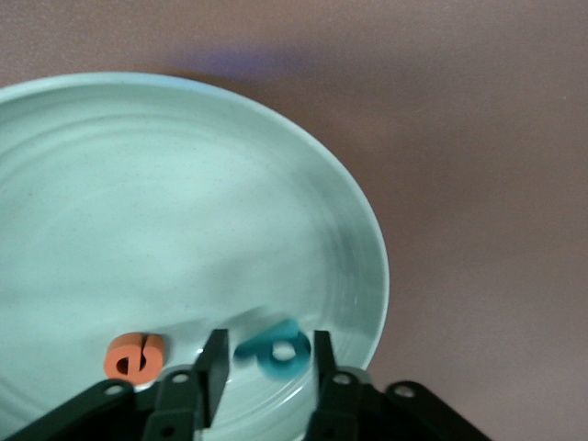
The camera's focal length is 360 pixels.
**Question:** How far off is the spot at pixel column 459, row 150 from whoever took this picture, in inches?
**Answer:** 6.8 in.

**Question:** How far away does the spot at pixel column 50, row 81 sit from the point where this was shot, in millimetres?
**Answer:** 100 mm.

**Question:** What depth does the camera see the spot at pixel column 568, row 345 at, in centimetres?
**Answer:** 25.6 cm.

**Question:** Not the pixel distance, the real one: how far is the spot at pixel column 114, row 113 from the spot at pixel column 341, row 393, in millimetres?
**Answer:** 119 mm.

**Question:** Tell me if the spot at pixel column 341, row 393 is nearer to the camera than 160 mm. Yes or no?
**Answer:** Yes.

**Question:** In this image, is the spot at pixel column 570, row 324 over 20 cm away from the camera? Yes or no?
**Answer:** Yes.

